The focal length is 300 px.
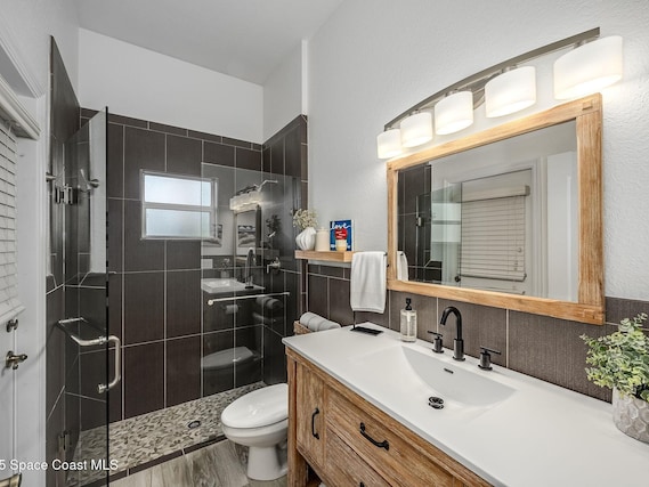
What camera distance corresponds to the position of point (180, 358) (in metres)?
2.52

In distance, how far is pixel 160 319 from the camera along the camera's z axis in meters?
2.46

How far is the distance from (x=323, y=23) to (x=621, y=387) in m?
2.49

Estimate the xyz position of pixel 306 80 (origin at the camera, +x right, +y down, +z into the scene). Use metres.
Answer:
(-0.14, -1.28, 2.35)

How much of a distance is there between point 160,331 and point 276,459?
4.52 feet

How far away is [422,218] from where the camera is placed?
1433 mm

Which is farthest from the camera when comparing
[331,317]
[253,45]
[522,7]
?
[253,45]

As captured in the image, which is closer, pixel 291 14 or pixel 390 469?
pixel 390 469

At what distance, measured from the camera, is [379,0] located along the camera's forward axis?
1.64 metres

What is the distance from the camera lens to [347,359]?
1212 mm

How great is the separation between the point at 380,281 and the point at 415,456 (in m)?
0.86

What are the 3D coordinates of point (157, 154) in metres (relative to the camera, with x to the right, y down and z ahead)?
(-1.35, -0.73, 2.46)

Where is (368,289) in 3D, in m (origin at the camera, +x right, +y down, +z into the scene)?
(0.24, 0.25, 1.61)

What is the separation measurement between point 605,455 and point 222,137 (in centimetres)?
299

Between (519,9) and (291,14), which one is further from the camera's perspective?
(291,14)

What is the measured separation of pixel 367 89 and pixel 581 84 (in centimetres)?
110

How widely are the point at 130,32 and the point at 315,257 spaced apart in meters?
2.19

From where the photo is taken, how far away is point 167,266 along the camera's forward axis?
248 centimetres

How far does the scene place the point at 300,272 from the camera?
2261mm

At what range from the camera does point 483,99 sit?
3.80 ft

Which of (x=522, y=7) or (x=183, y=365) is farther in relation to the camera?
(x=183, y=365)

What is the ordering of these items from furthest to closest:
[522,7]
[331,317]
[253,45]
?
[253,45]
[331,317]
[522,7]

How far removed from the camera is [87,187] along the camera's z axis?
63.6 inches
